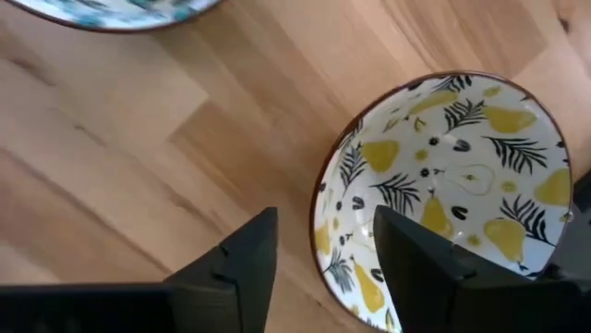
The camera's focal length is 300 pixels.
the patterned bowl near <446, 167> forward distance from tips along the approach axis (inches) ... 2.4
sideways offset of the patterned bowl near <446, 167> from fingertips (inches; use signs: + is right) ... 2.8
